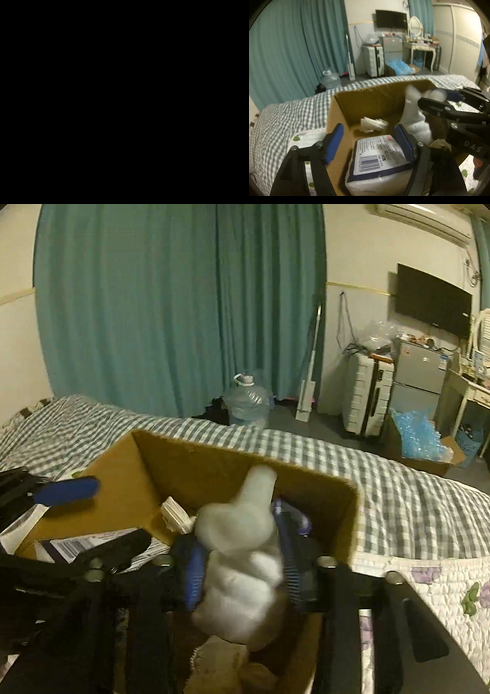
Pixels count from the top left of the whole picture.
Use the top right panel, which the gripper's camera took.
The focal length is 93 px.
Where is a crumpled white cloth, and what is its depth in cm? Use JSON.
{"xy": [373, 123], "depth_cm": 19.3}
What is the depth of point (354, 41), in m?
1.574
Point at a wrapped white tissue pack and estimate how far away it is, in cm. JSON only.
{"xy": [378, 162], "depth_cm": 8.8}
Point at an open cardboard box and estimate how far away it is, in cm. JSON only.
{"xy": [363, 96], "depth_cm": 18.3}
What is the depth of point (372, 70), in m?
1.634
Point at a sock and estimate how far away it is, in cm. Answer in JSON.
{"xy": [416, 120], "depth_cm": 16.6}
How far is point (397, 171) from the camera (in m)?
0.069
